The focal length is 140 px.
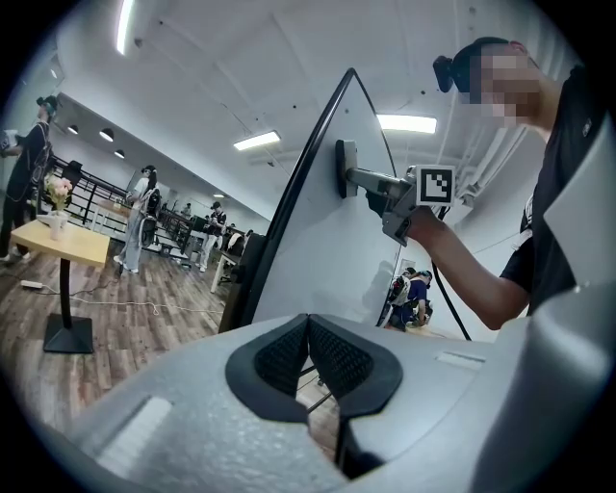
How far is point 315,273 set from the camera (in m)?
0.317

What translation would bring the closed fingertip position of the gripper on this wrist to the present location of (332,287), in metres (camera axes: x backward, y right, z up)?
(-0.275, 0.057, -0.064)

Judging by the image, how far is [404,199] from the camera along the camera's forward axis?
0.208 meters

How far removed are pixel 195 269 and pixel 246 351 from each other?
4.307 meters

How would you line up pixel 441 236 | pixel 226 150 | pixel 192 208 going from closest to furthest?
pixel 441 236 → pixel 226 150 → pixel 192 208

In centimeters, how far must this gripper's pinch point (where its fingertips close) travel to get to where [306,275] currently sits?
18.7

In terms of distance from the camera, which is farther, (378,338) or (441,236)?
(441,236)

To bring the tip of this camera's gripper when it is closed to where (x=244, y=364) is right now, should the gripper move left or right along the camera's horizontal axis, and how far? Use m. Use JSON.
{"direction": "left", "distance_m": 0.034}

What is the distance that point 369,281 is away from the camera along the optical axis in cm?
63.7

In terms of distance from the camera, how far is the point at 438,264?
0.220 m

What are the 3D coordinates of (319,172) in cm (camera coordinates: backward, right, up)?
(-27.3, 2.1, 14.4)

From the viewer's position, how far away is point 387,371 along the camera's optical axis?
0.140 ft

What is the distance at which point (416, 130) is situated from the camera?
4.215ft

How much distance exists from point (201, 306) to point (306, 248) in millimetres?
2508

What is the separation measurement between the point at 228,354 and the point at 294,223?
21.8 centimetres

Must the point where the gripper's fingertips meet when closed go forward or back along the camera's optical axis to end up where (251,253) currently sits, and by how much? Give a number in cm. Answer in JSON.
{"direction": "forward", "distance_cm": 9.2}

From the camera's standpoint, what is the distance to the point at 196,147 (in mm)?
2577

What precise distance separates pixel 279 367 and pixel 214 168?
4.643 m

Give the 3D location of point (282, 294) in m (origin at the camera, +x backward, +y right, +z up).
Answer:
(-0.255, -0.048, -0.091)

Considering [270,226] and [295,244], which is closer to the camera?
[270,226]

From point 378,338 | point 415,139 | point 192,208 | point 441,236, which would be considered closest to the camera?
point 378,338

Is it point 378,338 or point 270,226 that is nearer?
point 378,338

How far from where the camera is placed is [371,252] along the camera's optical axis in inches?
22.87

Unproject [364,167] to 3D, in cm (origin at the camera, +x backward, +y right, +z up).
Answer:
(-41.2, 17.6, 24.6)

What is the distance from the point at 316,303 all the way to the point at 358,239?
0.816ft

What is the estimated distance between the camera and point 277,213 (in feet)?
0.759

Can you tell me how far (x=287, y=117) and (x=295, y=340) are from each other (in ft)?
12.420
